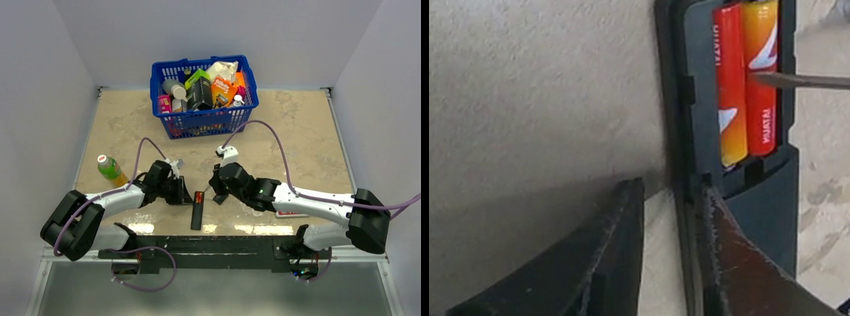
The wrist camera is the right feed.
Question: is the camera less than 13 cm away from the point at 771,216
(yes/no)
Answer: No.

Question: Distance of the batteries at pixel 746,79 from the lens? Give it in centimetres. Round it.
Answer: The distance between the lens and the batteries at pixel 746,79 is 14 cm.

Question: Where along the depth axis is the point at 574,39, counting from the camera? Give it in centimetres. Round it.
Answer: The camera is separated from the point at 574,39 by 12 cm.

Question: Give an estimate of the distance between the batteries at pixel 746,79 and the point at 442,201. Give it in centimetres. Round it.
Answer: In the real scene, the batteries at pixel 746,79 and the point at 442,201 are separated by 7 cm, point to point.

Question: Give me the depth of the point at 829,201. Give it in centimetres. Round it.
Answer: The camera depth at the point at 829,201 is 21 cm.

